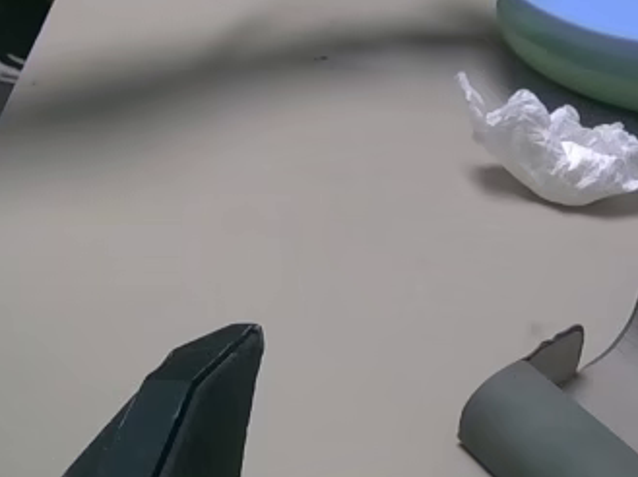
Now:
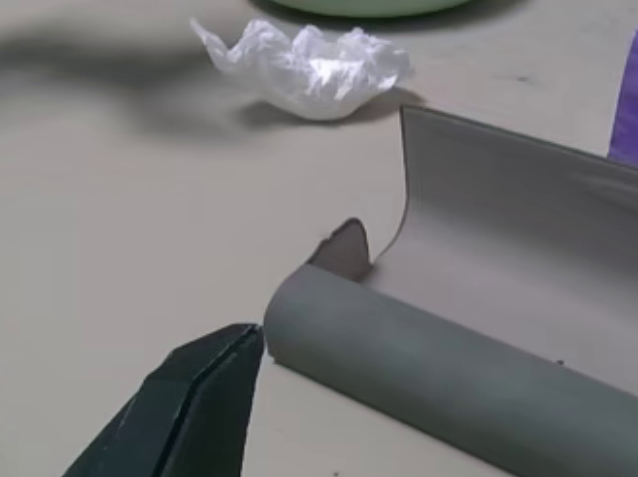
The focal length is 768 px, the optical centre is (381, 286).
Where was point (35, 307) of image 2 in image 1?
[248, 311]
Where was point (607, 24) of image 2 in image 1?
out of view
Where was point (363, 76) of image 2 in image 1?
[611, 172]
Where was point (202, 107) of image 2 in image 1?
[444, 160]
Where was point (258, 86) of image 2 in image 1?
[504, 153]
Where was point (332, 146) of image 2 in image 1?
[561, 233]
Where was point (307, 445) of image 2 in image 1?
out of view
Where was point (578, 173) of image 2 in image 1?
out of view
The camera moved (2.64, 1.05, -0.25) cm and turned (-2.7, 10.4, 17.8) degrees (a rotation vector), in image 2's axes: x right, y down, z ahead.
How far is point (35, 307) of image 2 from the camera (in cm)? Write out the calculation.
Match in image 1: (248, 311)
Lens distortion: small
Corrected for the turn = (248, 311) rotated by (2.7, -10.4, -17.8) degrees = (110, 339)
Disparity in x = 110 − 35 = 75 px
Pixels from centre = 110 − 381 = -271 px
Depth = (focal length × move right − pixels from centre × move ahead) / disparity = (768 × 2.64 − (-271) × (-0.25)) / 75 = (2027.52 − 67.75) / 75 = 1959.77 / 75 = 26.1 cm
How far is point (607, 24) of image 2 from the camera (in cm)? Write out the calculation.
Match in image 1: out of view, so can't triangulate
Estimated depth ≈ 45.6 cm
